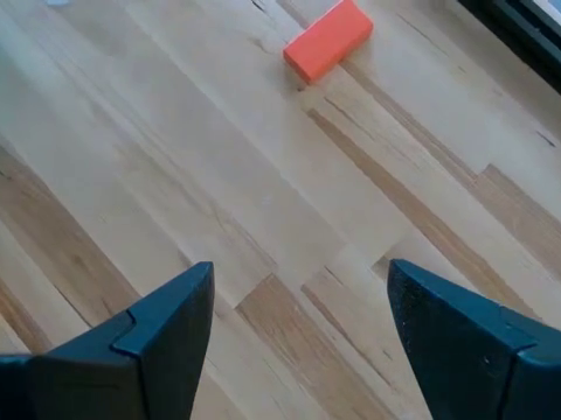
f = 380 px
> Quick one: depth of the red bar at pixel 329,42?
Roughly 27.0 cm.
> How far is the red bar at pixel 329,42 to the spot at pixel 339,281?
Roughly 17.0 cm.
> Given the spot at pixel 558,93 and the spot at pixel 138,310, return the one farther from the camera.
The spot at pixel 558,93.
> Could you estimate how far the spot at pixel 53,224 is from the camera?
Roughly 27.9 cm.
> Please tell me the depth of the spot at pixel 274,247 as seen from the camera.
Roughly 27.4 cm.
